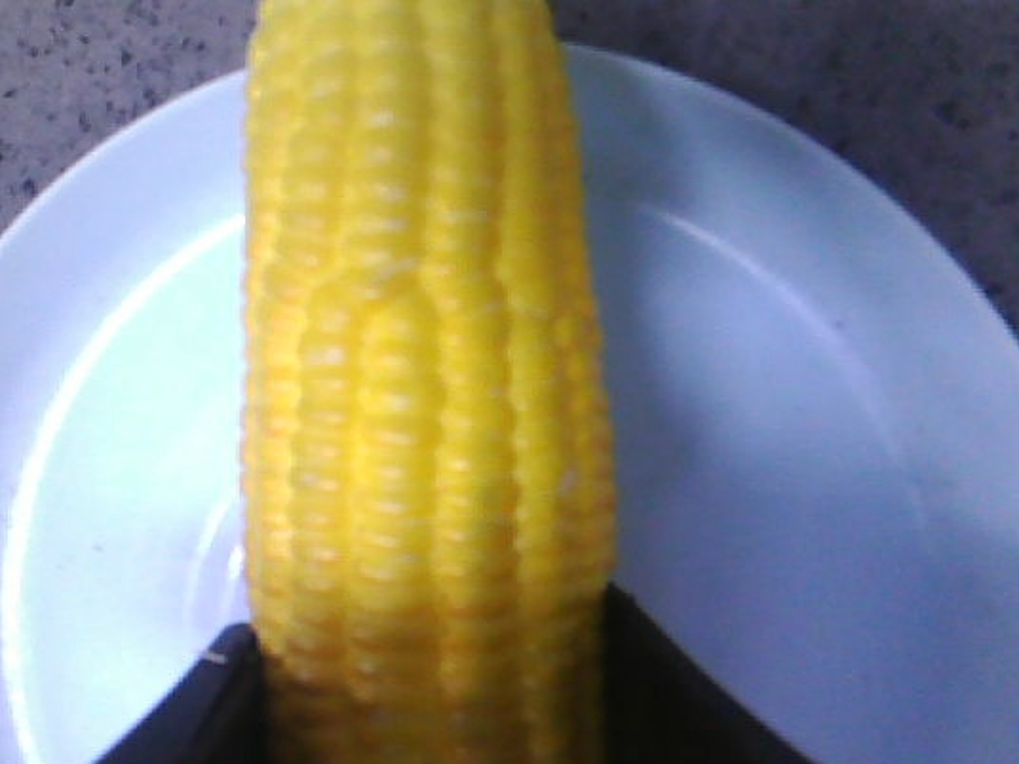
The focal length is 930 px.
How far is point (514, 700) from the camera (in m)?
0.091
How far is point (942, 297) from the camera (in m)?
0.117
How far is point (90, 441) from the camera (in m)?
0.163
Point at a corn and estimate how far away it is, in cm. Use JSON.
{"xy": [432, 498], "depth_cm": 9.9}
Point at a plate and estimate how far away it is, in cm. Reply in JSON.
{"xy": [826, 394], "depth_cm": 13.3}
